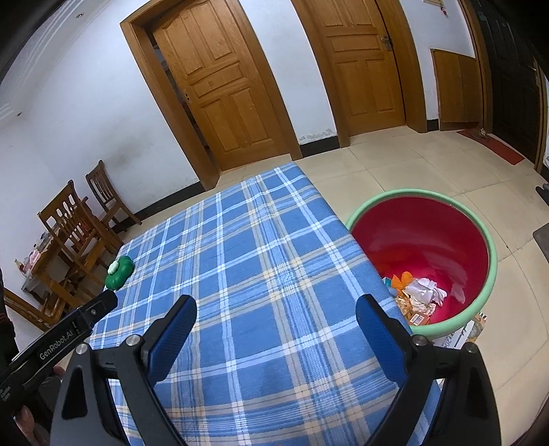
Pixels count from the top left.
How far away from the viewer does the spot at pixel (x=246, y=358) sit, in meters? Roughly 0.197 m from the viewpoint.
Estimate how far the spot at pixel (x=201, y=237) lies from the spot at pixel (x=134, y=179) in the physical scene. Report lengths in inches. I get 81.3 in.
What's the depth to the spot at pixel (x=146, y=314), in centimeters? The camera is 29.4 cm from the spot at pixel (x=146, y=314).
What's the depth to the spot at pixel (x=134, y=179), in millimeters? It's roughly 1816 mm from the lens.
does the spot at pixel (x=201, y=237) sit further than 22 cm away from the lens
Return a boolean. true
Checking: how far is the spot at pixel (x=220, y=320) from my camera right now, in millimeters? Its depth is about 242 mm.
